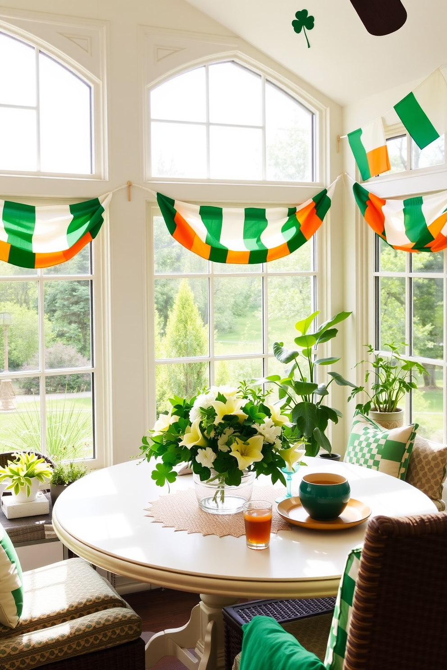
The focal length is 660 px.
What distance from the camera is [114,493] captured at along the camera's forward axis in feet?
7.74

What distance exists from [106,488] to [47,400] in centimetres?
111

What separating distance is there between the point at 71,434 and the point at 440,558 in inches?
98.0

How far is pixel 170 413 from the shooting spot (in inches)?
84.6

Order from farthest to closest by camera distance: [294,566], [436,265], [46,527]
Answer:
[436,265] → [46,527] → [294,566]

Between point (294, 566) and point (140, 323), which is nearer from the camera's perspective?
point (294, 566)

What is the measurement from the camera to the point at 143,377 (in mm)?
3496

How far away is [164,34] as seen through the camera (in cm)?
345

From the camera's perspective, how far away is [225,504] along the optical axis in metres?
2.15

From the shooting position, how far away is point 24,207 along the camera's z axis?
313cm

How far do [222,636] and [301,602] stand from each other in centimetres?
37

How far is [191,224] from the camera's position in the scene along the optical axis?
3.50 metres

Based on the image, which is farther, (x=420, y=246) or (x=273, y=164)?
(x=273, y=164)

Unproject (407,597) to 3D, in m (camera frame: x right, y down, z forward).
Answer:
(0.36, 0.52, 1.30)

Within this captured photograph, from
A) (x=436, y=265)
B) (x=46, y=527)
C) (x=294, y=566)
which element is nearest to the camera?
(x=294, y=566)

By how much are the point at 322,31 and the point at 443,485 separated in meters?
2.26

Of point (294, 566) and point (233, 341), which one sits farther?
point (233, 341)

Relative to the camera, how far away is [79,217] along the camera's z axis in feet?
10.6

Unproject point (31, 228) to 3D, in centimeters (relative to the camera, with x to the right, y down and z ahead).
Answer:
(-92, -51, 314)

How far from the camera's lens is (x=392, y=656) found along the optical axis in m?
1.32

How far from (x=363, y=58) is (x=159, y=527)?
2.52 m

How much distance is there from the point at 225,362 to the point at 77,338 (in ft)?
2.79

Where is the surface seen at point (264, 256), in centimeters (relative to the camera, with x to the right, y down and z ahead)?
(22, -43, 360)
